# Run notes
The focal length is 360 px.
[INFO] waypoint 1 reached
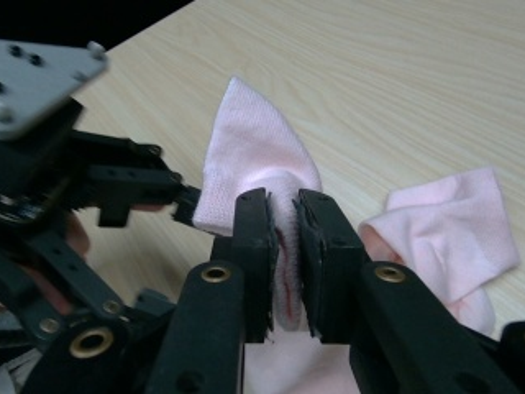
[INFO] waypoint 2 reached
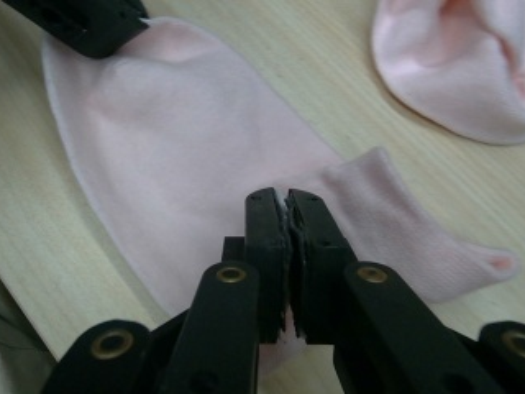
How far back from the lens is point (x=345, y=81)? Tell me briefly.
The camera is 13.8 cm from point (x=345, y=81).

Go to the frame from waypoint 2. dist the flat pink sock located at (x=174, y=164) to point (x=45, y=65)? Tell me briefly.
Approximately 6.5 cm.

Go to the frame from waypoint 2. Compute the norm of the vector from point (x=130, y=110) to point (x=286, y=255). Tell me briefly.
Close to 6.3 cm.

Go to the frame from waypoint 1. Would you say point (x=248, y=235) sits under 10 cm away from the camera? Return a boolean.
True

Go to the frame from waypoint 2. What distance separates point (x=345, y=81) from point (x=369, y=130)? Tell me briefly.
Just about 2.2 cm.

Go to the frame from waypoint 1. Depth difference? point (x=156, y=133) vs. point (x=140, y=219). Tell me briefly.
5.9 cm more distance.

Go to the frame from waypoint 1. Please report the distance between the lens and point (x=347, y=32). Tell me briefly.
Somewhere near 37.6 cm.

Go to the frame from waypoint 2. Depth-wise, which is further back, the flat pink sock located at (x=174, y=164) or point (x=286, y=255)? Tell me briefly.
The flat pink sock located at (x=174, y=164) sits farther back.

